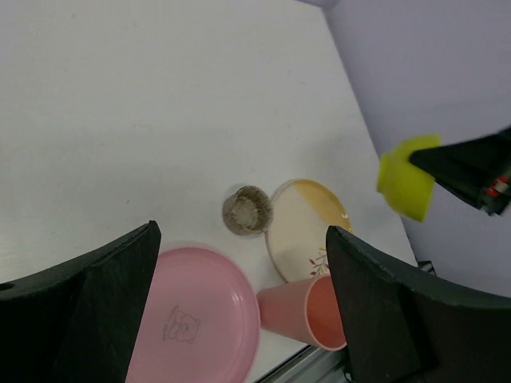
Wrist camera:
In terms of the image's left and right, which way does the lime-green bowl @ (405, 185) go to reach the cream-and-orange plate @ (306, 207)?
left

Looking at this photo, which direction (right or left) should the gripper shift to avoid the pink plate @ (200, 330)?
right

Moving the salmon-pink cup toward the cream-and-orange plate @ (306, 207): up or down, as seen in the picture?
up

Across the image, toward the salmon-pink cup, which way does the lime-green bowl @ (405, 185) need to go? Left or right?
left

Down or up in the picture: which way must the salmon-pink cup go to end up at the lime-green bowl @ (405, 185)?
up

